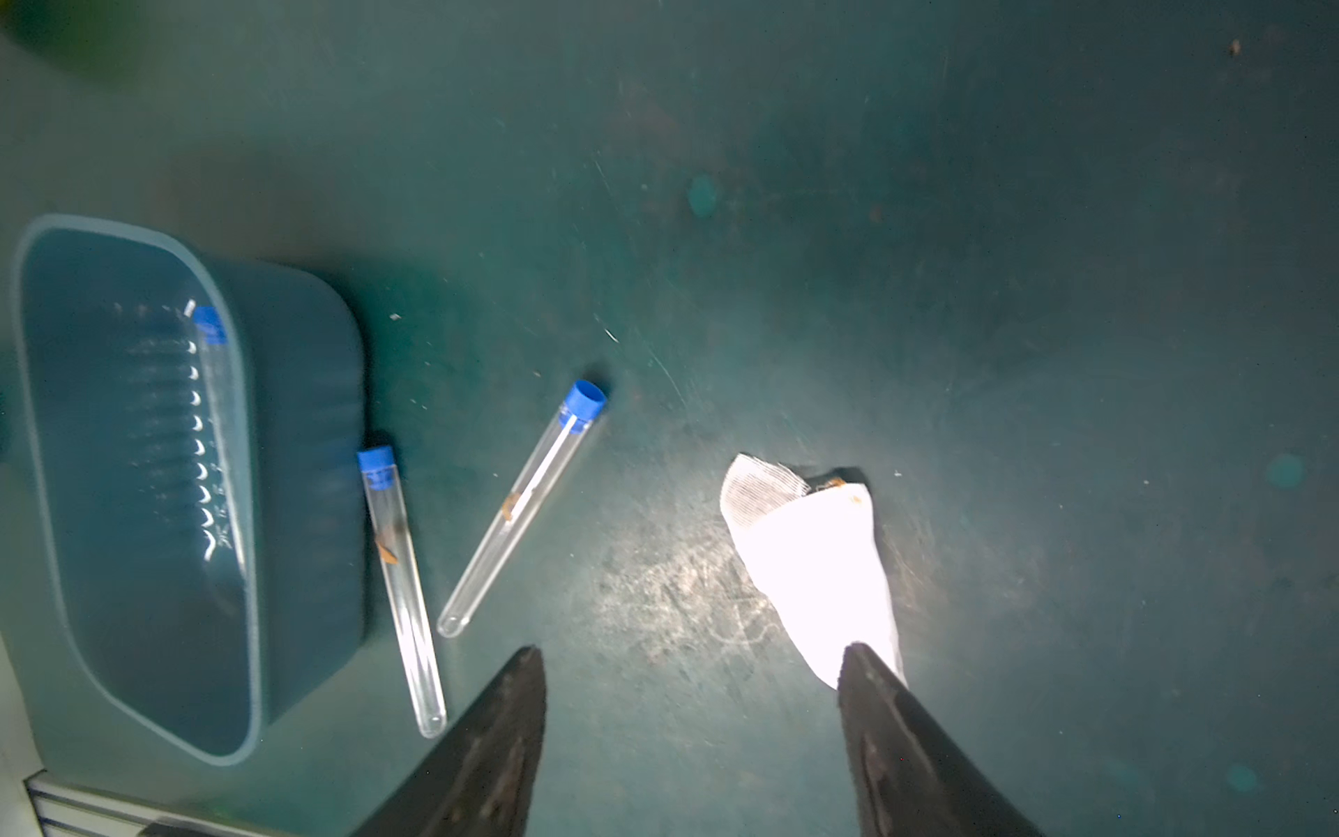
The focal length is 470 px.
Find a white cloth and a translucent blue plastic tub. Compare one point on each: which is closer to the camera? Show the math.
White cloth: pixel (802, 536), depth ≈ 18.6 cm
Translucent blue plastic tub: pixel (192, 361), depth ≈ 29.0 cm
Compare the depths: 18.6 < 29.0
Closer to the camera: white cloth
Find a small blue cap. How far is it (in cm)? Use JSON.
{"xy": [583, 402], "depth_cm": 20.8}
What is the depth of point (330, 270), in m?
0.260
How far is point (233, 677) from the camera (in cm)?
27.3
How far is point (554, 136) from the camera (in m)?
0.208
